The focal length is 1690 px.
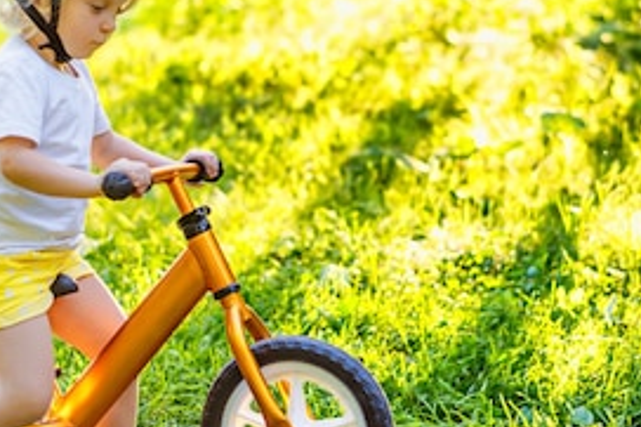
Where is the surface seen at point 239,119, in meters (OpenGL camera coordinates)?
(-0.37, 0.42, -7.59)

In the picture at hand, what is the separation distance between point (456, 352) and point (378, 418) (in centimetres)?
125

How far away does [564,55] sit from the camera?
25.2 ft

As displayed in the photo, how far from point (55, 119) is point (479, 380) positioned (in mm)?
1579

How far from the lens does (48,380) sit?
3.73m

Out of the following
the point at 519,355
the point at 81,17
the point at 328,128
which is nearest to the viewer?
the point at 81,17

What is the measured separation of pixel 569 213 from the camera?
5770 mm

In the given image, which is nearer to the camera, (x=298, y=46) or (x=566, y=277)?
(x=566, y=277)

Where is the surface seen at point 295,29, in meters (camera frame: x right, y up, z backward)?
(-0.14, 1.04, -9.50)

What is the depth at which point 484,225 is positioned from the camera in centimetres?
586

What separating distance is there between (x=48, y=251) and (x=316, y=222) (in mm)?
2303

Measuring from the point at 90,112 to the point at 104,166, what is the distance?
23 centimetres

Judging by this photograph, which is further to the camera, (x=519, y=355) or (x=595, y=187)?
(x=595, y=187)

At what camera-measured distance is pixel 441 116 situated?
7386mm

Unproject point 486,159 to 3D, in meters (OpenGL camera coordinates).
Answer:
(0.65, 0.21, -6.59)

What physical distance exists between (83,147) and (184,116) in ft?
12.9

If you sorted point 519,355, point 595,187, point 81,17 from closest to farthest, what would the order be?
point 81,17
point 519,355
point 595,187

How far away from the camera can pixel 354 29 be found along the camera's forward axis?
30.3 feet

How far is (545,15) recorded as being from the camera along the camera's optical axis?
8.14 meters

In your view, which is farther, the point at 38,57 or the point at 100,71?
the point at 100,71

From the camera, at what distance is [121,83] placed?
8559 millimetres

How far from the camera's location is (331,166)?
22.0 feet

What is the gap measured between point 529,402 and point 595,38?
131 inches
